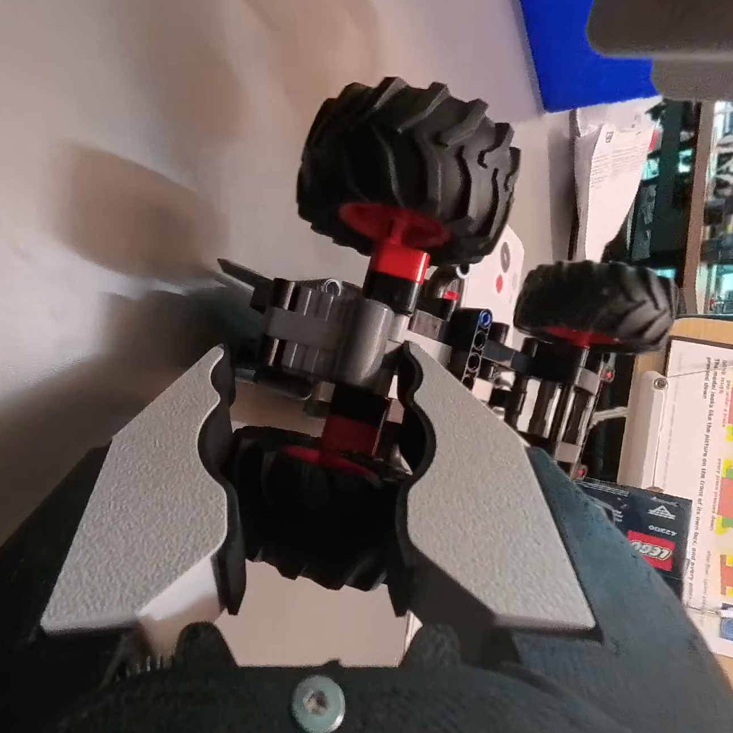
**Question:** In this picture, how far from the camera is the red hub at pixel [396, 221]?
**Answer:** roughly 0.115 metres

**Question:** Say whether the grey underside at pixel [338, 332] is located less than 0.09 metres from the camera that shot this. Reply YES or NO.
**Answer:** NO

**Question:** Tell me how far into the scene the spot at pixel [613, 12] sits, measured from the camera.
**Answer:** roughly 0.138 metres

